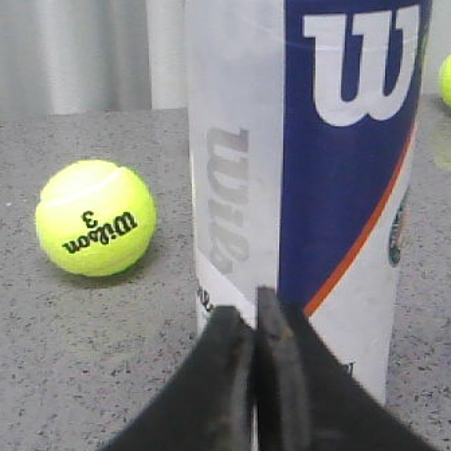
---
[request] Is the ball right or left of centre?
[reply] left
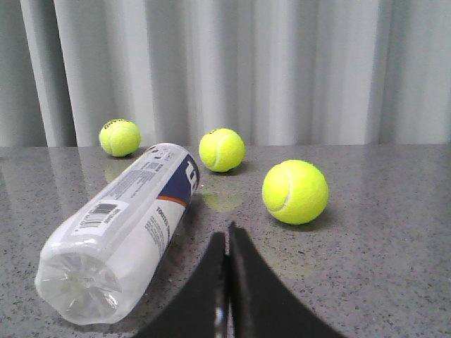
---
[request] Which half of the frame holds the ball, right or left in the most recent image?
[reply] right
